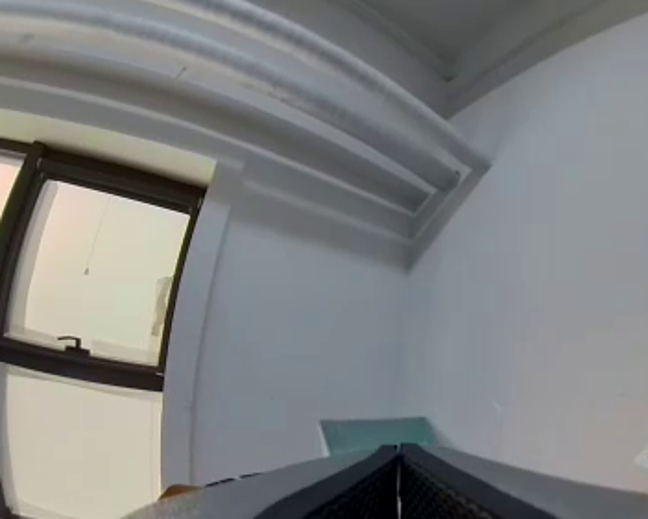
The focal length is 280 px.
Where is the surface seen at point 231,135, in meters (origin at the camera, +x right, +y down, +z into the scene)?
(-0.421, -0.547, 1.258)

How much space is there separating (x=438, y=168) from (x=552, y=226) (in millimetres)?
666

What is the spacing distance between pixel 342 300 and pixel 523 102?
4.228ft

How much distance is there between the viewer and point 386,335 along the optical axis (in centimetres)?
133.7

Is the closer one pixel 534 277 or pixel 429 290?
pixel 534 277

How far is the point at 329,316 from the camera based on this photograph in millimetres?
1257

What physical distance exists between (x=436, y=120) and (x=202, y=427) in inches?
58.83

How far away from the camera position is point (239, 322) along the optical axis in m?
1.115

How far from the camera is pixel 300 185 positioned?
1.351 meters

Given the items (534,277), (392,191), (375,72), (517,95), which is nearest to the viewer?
(534,277)

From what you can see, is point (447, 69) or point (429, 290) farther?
point (447, 69)

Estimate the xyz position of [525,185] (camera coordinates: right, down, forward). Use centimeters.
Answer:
(77.4, -33.2, 92.5)

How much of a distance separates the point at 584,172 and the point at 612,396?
761 mm

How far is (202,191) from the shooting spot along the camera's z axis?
4.622 ft

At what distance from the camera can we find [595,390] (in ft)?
1.552

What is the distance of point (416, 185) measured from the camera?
1483 millimetres

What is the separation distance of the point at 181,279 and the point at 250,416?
0.583 m

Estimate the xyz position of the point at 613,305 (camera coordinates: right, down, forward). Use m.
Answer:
(0.798, 0.098, 0.504)

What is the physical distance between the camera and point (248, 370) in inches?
42.56

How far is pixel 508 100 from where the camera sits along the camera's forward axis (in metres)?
1.137

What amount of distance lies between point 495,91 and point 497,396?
5.022ft

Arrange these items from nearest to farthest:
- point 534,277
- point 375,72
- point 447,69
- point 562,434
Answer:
point 562,434 < point 534,277 < point 375,72 < point 447,69

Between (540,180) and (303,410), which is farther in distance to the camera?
(303,410)
